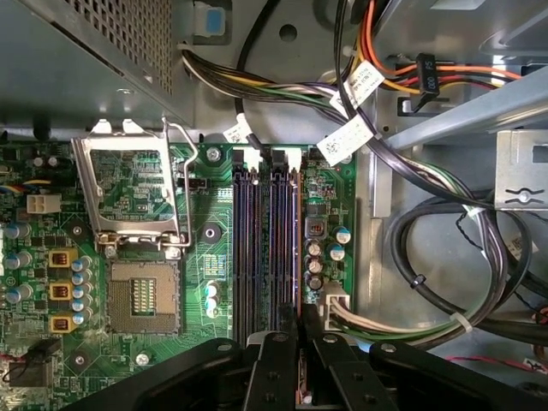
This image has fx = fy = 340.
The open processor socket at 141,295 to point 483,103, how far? ~18.3 centimetres
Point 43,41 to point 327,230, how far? ~14.5 centimetres
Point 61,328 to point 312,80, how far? ~19.8 centimetres
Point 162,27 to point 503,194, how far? ~16.2 centimetres
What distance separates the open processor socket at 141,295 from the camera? ~19.0 centimetres
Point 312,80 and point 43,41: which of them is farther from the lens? Point 312,80
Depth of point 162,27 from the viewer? ~14.0 centimetres
